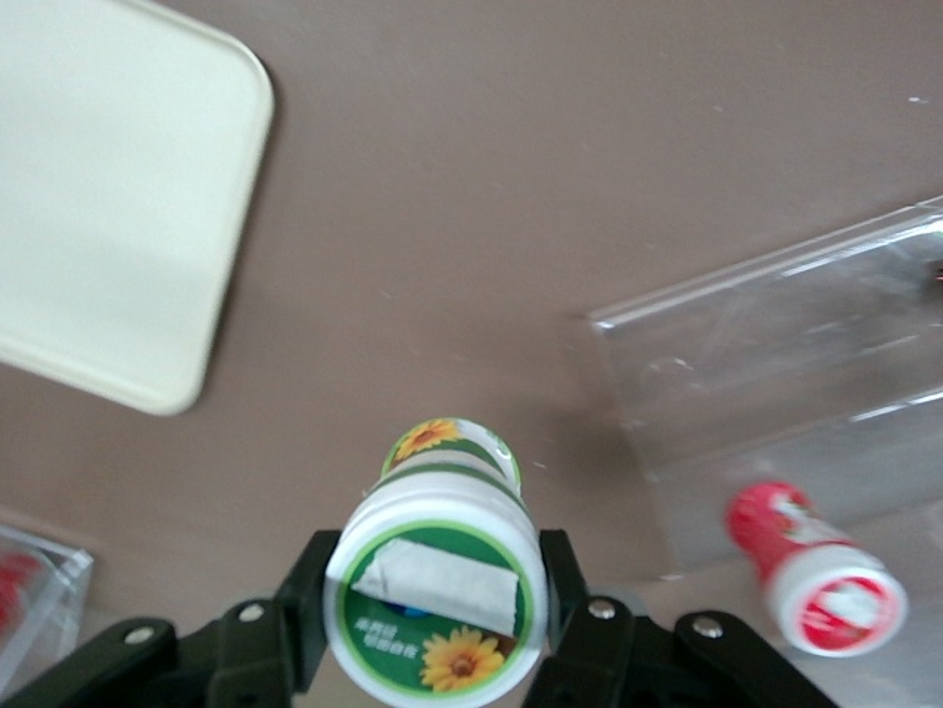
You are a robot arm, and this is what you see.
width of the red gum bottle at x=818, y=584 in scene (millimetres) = 56
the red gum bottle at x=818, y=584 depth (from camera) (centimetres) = 26.7
